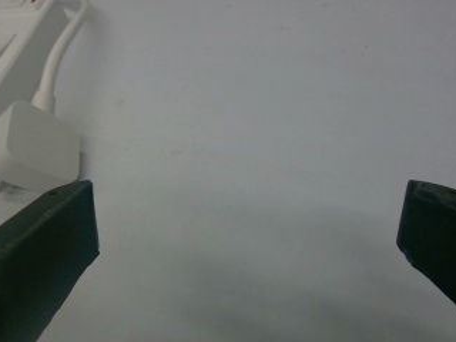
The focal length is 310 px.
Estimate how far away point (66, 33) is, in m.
0.195
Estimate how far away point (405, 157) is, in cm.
15.8
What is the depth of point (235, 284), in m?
0.124
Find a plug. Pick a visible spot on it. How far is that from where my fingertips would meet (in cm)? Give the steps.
Where the fingertips would meet: at (242, 188), depth ≈ 11.2 cm
Plug: at (34, 150), depth ≈ 13.6 cm
Forward = object depth - fingertip depth = 13.6 - 11.2 = 2.4 cm
Right of the fingertips ≈ -8.9 cm
Down from the fingertips ≈ -1.5 cm
Straight-line distance = √(forward² + right² + down²) = √(2.4² + (-8.9)² + (-1.5)²) = 9.3 cm
